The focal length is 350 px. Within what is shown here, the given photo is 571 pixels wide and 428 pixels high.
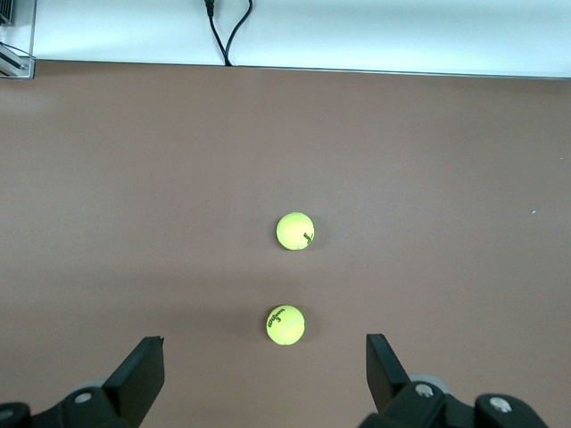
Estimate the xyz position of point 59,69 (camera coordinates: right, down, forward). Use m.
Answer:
(-0.455, -0.290, 0.682)

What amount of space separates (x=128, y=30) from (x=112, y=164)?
10.59 inches

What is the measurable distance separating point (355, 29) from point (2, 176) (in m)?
0.749

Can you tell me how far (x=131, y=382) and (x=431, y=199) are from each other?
638mm

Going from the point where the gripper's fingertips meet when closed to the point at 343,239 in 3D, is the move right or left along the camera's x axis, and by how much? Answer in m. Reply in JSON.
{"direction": "right", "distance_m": 0.116}

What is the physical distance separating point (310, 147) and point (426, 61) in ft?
0.933

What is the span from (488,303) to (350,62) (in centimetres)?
53.1

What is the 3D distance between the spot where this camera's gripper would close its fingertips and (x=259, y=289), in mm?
495

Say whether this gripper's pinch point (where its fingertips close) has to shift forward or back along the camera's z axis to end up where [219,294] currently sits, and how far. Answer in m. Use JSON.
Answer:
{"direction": "forward", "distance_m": 0.486}

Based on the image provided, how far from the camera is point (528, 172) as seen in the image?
0.660 m

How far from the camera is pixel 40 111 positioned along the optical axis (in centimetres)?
67.6

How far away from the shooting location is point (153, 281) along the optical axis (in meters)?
0.653

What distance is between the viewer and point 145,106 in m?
0.675

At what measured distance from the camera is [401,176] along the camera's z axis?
2.171 ft

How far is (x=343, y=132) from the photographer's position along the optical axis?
26.32 inches

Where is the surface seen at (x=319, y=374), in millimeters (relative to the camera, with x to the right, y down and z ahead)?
(60, 297, 639)

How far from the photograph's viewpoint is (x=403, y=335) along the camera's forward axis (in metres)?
0.642

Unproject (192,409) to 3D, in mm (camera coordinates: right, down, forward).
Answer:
(-177, 361, 636)

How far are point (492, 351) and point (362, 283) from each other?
272mm

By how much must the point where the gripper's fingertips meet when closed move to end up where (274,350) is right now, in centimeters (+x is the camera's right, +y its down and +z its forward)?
(-1.4, 19.3, 47.9)

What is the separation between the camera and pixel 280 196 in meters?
0.661

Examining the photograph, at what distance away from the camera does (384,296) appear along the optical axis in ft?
2.123
